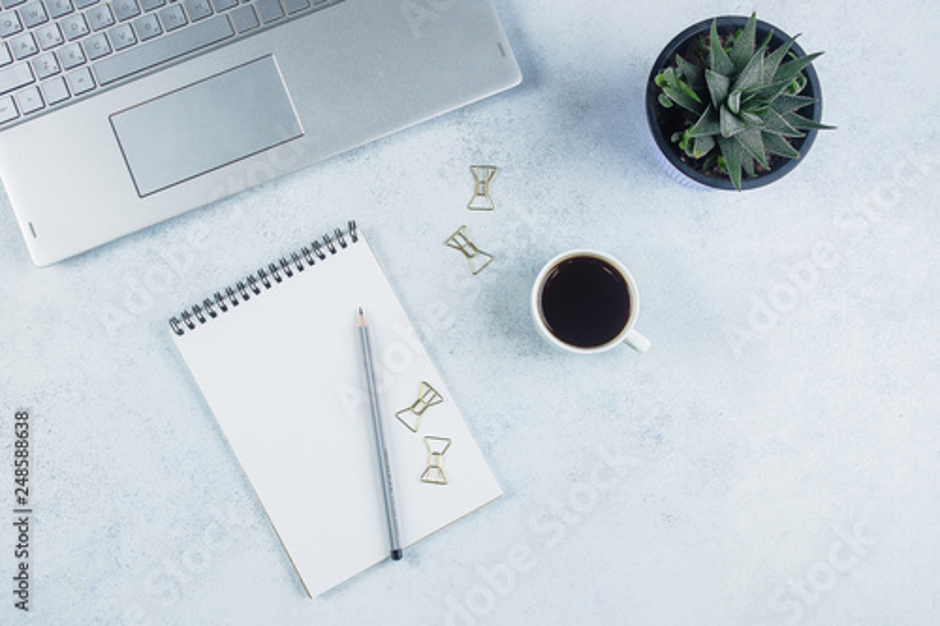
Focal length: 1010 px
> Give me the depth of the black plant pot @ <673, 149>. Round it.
Approximately 64 centimetres.
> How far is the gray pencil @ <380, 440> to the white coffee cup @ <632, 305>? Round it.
Straight line: 19 centimetres.
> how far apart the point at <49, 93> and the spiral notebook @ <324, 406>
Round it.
Somewhere around 27 centimetres.
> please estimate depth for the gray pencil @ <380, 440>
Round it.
Close to 69 centimetres.
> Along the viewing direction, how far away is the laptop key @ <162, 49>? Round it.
Approximately 66 centimetres.
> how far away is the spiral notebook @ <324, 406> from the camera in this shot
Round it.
Depth: 70 centimetres.
